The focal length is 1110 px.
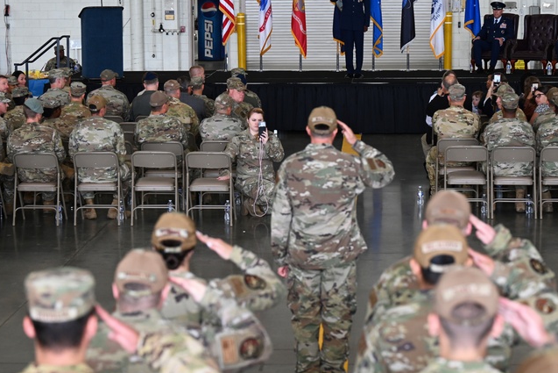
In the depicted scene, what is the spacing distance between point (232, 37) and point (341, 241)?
18435 millimetres

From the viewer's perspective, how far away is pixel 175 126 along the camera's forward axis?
12244mm

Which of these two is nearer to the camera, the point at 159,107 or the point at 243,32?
the point at 159,107

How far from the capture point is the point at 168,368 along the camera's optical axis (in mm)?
3293

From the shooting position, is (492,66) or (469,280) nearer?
(469,280)

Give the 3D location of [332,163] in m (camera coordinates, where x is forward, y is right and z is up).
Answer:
(6.10, 0.29, 0.13)

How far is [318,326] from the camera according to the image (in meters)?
6.31

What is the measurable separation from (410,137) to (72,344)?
15147 mm

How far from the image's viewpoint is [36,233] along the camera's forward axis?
11.6m

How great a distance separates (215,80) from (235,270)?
9.36 m

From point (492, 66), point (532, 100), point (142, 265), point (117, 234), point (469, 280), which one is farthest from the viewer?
point (492, 66)

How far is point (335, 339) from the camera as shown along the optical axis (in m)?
6.30

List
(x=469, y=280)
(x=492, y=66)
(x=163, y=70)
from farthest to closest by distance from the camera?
(x=163, y=70) > (x=492, y=66) > (x=469, y=280)

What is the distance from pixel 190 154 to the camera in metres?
11.4

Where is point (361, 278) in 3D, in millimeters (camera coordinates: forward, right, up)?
(9629, 718, -803)

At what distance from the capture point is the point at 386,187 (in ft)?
45.4

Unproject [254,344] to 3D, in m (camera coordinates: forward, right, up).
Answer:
(3.91, -0.09, -0.56)

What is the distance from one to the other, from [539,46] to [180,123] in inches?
357

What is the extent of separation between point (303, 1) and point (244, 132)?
944 centimetres

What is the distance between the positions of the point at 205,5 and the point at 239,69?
7.82m

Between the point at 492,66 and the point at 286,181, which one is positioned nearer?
the point at 286,181

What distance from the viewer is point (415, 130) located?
18251 millimetres

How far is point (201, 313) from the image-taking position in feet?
14.0
